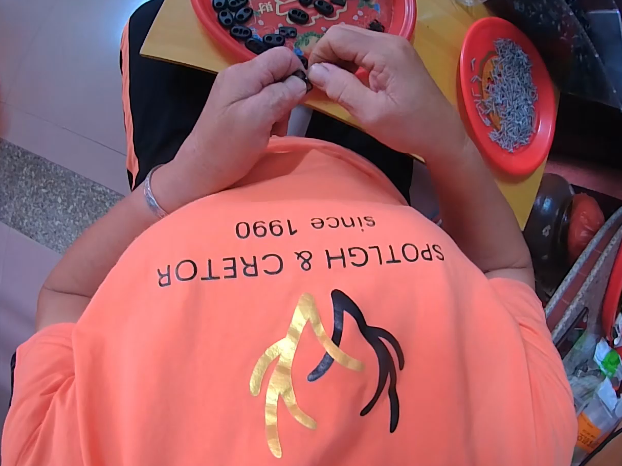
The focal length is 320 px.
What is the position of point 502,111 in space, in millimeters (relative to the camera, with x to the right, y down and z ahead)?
(282, -183, 373)

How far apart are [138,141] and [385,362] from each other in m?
0.376

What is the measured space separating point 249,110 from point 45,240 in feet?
3.178

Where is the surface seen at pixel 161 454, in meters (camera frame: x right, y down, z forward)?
(-0.062, 0.094, 0.097)

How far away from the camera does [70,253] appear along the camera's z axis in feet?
0.749

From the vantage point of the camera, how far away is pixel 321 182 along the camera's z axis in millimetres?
229

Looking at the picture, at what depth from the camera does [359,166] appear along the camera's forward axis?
30.4 cm

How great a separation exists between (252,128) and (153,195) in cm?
9.1

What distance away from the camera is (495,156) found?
37.7cm

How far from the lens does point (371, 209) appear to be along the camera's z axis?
20.2cm

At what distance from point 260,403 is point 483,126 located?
42.4 centimetres

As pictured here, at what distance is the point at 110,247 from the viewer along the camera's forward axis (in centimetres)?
21.6

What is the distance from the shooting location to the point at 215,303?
0.479 feet

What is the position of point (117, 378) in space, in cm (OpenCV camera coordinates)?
(-9.0, 6.7, 11.5)

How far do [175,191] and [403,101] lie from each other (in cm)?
16.5

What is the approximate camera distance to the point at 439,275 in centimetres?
18.0

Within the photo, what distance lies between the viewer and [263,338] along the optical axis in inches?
5.66

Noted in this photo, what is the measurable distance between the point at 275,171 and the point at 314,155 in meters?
0.051
